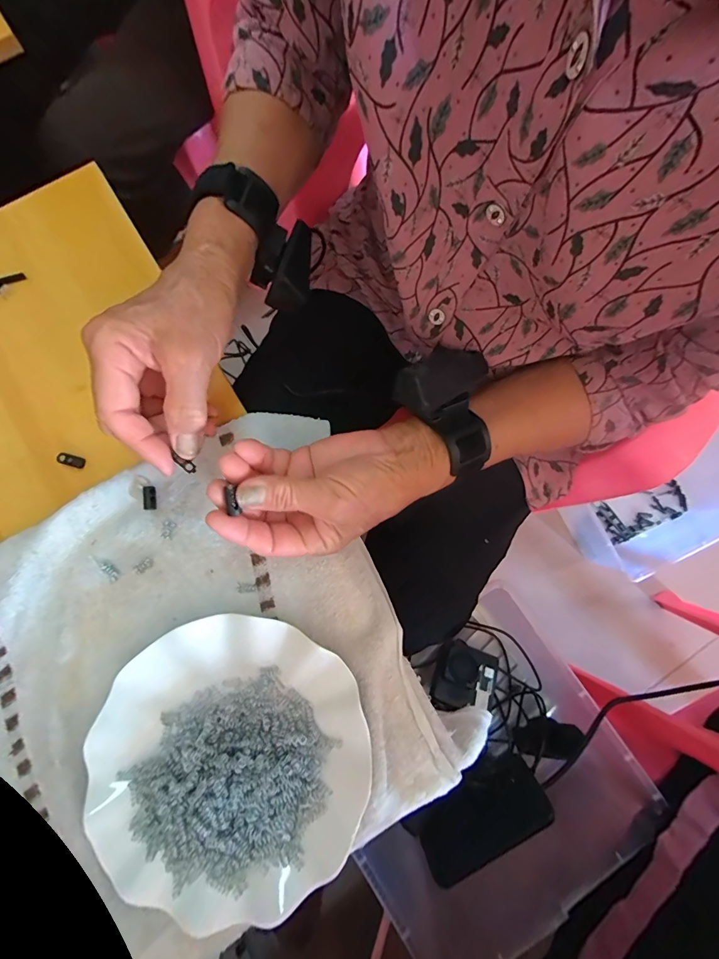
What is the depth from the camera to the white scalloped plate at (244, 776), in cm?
27.0
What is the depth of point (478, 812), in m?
0.501
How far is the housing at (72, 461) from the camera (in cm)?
32.3
